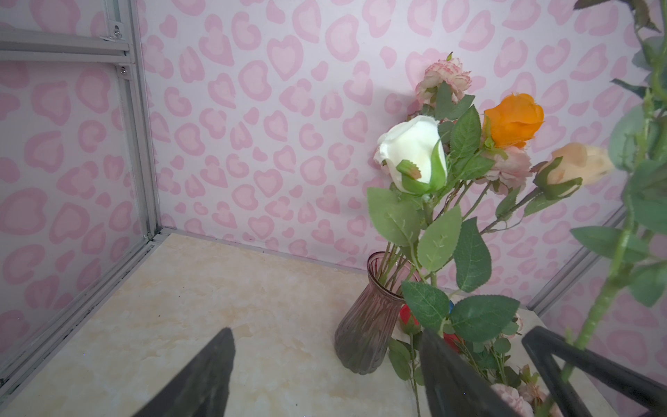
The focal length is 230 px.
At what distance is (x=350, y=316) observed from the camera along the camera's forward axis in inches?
17.57

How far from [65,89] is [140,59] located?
0.474 feet

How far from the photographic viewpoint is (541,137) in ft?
1.756

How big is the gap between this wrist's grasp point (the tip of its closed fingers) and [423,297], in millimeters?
117

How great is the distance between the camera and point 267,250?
2.245ft

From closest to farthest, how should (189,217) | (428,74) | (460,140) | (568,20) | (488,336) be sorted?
(488,336) → (460,140) → (428,74) → (568,20) → (189,217)

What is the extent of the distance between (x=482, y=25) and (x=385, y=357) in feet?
2.133

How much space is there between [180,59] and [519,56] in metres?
0.689

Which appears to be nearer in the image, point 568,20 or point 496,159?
point 496,159

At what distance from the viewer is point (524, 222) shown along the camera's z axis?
634mm

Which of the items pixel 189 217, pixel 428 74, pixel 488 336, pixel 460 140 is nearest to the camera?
pixel 488 336

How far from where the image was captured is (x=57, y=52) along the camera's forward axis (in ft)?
1.093

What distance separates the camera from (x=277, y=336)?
0.473 meters

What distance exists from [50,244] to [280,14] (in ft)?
1.873

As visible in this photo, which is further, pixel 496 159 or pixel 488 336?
pixel 496 159

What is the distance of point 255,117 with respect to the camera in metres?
0.530

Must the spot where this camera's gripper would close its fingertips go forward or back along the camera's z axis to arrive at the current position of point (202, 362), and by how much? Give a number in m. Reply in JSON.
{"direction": "back", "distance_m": 0.020}

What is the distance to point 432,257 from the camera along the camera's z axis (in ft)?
0.580

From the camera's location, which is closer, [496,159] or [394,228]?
[394,228]

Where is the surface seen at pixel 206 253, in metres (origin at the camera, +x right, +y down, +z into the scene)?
(-0.305, 0.109, 0.602)

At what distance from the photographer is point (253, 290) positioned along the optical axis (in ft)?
1.790

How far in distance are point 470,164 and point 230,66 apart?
0.481 meters

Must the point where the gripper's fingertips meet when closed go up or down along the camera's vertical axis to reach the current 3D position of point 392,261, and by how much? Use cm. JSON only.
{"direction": "down", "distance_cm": 3.5}

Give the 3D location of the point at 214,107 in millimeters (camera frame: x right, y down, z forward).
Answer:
(-245, -210, 520)

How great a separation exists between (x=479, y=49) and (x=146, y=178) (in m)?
0.789

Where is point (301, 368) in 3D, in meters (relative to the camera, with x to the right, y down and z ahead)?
(-0.044, 0.280, 0.435)

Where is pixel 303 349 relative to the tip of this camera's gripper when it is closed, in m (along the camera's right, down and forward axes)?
(-0.042, 0.211, 0.371)
